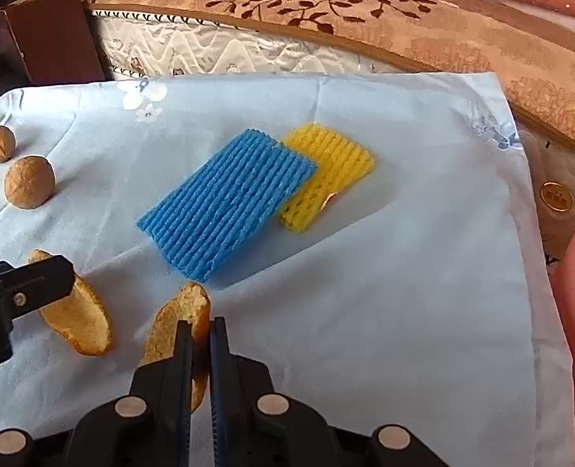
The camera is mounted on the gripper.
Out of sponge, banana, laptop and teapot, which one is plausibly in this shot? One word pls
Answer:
Sponge
Give me the range from the camera to the light blue cloth at x=394, y=311. Measure in m.
Answer:
0.17 metres.
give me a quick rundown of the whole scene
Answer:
A pale blue cloth covers a surface, with a bright blue ribbed piece partly over a smaller yellow one. Tan oval and rounded objects sit toward the left, and dark gripper parts come in from the bottom and left edges. Along the top there's a patterned, carved-looking brown border.
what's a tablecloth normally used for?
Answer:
It's used to cover and protect a table.
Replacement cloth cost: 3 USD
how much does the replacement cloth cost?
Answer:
3 USD
